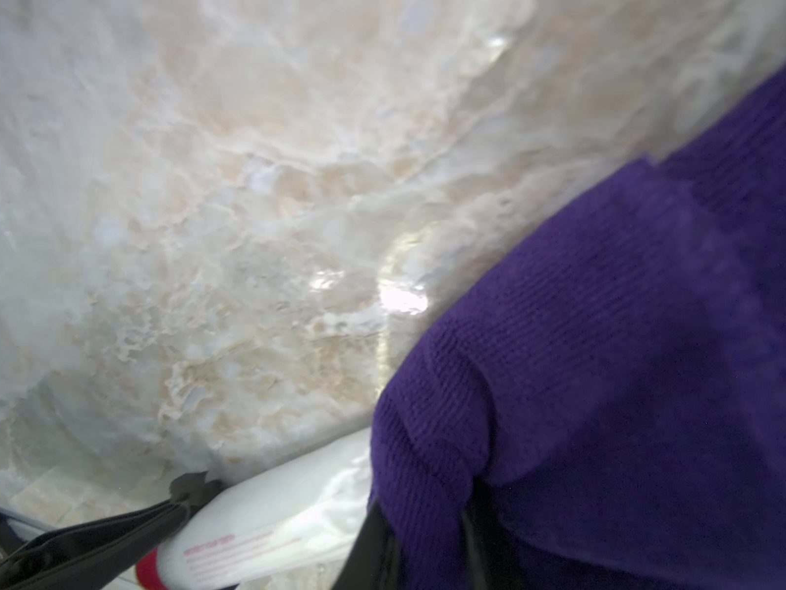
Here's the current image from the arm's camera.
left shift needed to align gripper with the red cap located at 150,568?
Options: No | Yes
Yes
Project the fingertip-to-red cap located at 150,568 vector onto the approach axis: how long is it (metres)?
0.009 meters
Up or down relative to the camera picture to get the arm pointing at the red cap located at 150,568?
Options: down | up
down
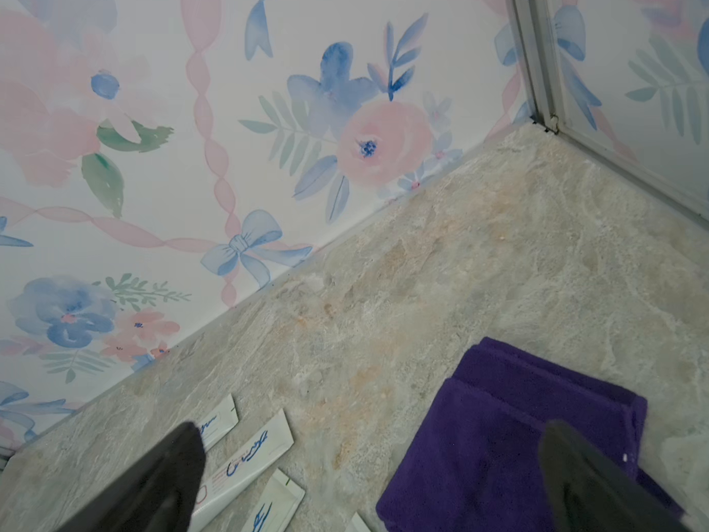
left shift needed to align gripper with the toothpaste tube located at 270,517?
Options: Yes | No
Yes
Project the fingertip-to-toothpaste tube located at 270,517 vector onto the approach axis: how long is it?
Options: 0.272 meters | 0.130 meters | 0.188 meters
0.130 meters
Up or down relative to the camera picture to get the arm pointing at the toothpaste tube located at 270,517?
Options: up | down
down
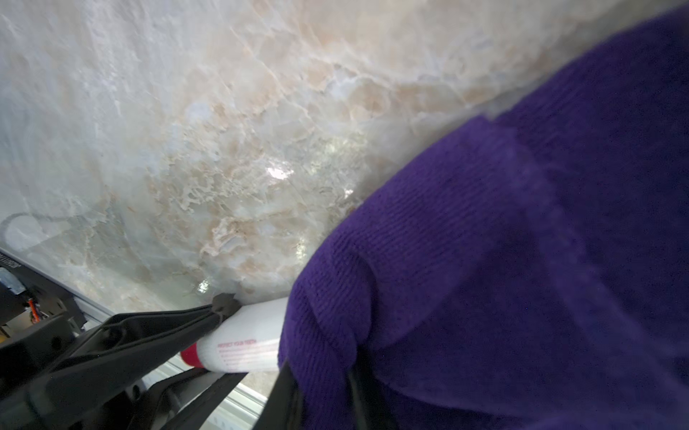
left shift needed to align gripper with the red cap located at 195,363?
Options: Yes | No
Yes
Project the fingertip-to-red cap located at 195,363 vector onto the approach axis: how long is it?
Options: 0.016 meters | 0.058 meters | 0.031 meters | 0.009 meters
0.031 meters
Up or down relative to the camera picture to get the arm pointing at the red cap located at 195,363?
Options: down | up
down
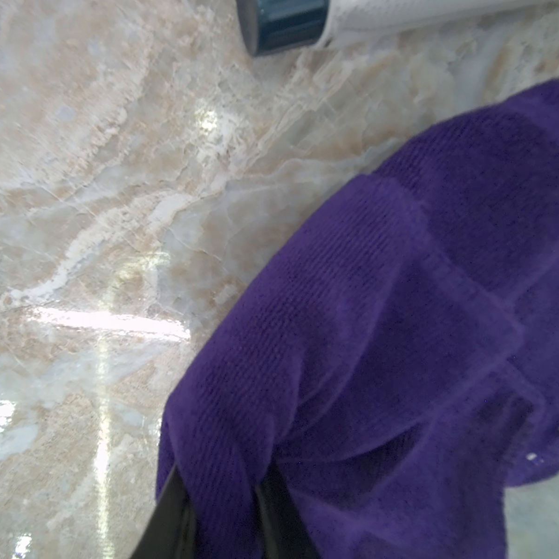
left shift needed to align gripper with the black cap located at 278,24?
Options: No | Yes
No
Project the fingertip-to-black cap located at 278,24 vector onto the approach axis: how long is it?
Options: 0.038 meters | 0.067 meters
0.038 meters
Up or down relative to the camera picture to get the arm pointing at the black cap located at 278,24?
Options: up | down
up
